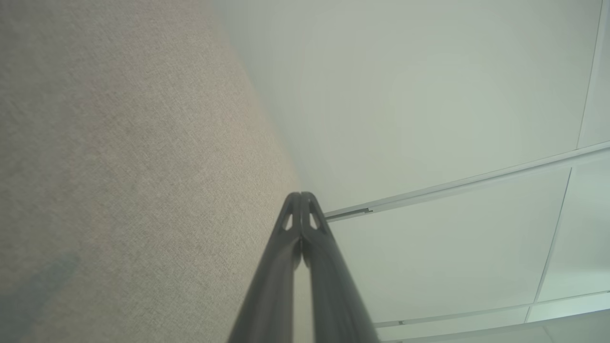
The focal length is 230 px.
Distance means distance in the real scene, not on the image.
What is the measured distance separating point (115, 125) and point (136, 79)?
4.9 cm

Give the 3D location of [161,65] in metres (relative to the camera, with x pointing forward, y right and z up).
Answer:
(0.214, -0.134, 0.109)

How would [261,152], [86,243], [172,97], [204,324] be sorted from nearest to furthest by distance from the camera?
[86,243] → [204,324] → [172,97] → [261,152]

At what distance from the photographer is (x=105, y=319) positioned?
0.133 m

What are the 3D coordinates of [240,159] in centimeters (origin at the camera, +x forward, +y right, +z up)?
(29.9, -8.3, 2.9)

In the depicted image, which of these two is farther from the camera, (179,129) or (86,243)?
(179,129)

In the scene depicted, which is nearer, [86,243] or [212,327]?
[86,243]

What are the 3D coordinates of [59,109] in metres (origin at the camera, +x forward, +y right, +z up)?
(0.131, -0.145, 0.043)

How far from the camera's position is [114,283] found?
141 millimetres

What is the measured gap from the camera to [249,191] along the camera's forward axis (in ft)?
0.977

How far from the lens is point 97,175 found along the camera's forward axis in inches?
5.66

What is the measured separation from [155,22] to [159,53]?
3.6 centimetres

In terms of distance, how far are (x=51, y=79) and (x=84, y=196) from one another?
2.84 inches

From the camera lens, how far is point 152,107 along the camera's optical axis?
192mm

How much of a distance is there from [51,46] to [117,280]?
150 mm

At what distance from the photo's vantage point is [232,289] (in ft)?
0.751

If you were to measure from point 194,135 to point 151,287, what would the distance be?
13.9 cm

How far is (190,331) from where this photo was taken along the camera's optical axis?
0.180 metres

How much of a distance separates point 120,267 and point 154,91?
14.4 centimetres

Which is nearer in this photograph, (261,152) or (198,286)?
(198,286)

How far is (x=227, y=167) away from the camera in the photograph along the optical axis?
0.266 m

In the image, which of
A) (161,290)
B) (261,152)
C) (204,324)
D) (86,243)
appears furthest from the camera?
(261,152)

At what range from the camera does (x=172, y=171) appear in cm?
19.6
